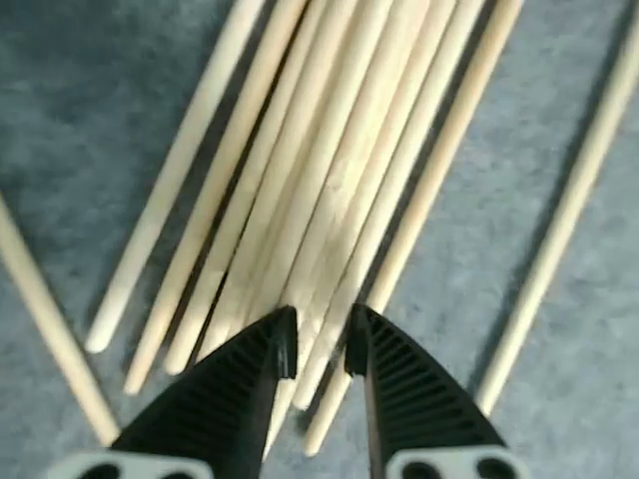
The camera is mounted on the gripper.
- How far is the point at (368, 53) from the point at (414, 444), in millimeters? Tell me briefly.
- Around 92 millimeters.
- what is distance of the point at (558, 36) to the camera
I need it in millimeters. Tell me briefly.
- About 126 millimeters from the camera.
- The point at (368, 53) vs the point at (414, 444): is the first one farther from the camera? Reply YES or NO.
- YES.
